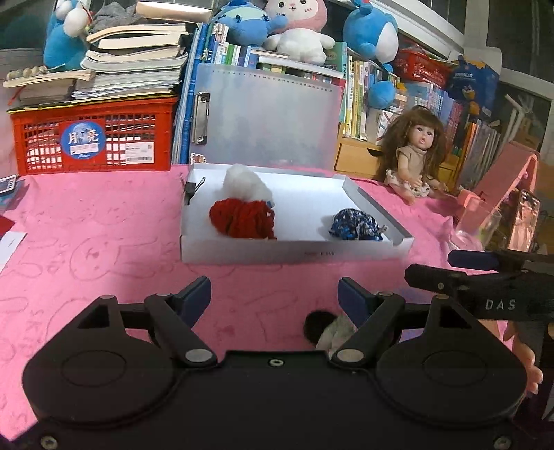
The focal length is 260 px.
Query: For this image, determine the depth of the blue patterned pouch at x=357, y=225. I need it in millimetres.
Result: 317 millimetres
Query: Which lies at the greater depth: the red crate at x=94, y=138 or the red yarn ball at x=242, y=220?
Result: the red crate
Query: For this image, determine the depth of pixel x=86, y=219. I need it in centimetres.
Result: 28.2 centimetres
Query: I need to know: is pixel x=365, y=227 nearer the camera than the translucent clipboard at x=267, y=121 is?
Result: yes
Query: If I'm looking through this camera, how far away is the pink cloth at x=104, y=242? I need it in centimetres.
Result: 25.4 centimetres
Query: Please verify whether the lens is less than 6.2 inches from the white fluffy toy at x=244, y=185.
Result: no
